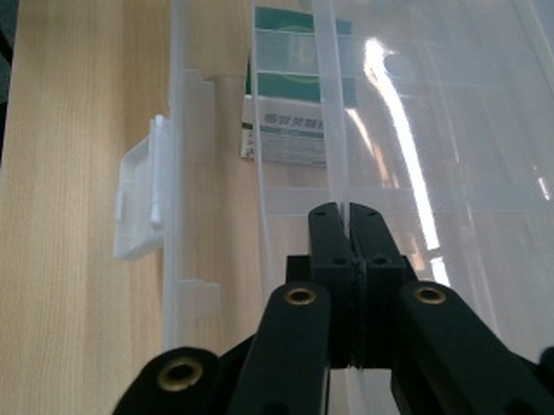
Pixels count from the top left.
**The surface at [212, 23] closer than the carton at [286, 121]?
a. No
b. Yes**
a

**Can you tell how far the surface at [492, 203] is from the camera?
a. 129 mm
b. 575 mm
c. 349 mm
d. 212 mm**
d

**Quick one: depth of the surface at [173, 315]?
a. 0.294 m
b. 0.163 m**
b

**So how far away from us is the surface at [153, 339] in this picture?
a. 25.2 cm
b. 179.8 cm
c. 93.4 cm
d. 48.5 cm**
a

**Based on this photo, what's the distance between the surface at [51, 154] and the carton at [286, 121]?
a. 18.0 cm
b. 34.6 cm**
a

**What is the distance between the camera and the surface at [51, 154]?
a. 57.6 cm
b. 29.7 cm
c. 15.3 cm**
b

